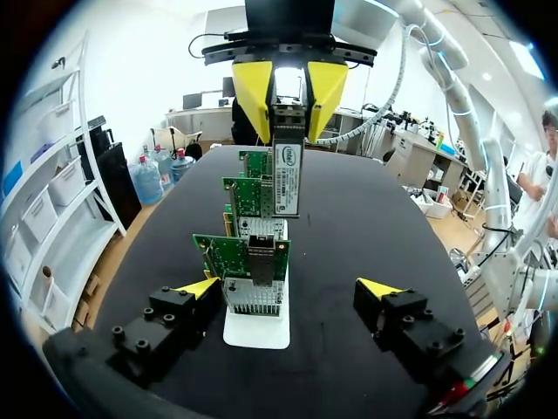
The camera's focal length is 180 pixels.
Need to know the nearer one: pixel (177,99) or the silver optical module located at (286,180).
That's the silver optical module located at (286,180).
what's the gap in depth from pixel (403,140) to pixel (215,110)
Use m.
Just about 0.39 meters.
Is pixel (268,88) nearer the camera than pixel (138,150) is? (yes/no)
yes
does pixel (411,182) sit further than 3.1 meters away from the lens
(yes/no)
no
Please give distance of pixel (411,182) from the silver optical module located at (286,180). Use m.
Estimated: 2.18 meters.
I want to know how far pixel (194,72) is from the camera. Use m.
Its depth is about 2.09 meters.
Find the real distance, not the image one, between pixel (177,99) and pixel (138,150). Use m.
They're about 1.17 meters apart.
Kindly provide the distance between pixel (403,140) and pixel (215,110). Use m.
I'd say 2.28 meters.
